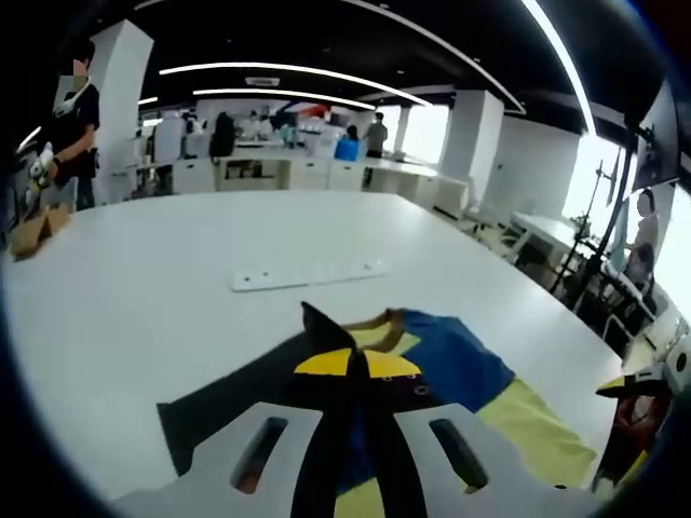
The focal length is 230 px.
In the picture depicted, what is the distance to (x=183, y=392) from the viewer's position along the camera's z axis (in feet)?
0.519

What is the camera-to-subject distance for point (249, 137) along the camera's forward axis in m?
4.652

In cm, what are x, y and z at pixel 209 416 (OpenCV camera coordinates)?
(-14.2, 15.7, 14.7)

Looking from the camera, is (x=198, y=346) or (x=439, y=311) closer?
(x=198, y=346)

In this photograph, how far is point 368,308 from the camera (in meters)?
0.348

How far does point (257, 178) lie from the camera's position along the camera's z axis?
13.454 feet

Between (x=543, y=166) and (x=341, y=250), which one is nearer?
(x=341, y=250)

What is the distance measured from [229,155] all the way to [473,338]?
2276 mm

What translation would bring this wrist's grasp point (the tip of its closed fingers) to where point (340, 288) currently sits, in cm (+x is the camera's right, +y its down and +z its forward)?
(-2.3, 0.6, 25.7)

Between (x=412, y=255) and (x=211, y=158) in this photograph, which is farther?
(x=211, y=158)

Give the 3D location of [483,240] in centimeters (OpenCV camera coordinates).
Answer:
(163.3, -19.0, 261.6)

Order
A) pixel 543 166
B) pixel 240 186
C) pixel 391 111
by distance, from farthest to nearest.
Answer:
pixel 391 111 > pixel 240 186 > pixel 543 166

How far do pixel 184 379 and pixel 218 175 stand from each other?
218.6cm

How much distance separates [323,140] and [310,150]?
18.0 centimetres

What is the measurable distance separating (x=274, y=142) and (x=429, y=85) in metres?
3.764

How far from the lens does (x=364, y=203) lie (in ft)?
2.809

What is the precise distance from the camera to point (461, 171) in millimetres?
3619

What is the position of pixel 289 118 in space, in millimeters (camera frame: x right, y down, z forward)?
(-1684, -3499, 4946)

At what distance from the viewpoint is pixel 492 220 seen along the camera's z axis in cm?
298.3

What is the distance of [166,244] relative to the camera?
0.388 metres

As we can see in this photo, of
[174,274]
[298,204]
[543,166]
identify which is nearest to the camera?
[174,274]

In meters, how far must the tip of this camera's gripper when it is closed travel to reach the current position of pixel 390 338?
0.182

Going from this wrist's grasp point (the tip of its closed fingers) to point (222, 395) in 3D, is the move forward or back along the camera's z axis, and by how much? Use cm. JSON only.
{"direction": "forward", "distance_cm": 4.9}

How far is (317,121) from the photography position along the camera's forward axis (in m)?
5.180

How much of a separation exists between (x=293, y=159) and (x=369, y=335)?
2.073 m

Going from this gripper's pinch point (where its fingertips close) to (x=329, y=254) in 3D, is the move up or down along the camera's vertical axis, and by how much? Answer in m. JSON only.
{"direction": "up", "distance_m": 0.052}

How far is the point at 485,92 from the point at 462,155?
135.1 centimetres
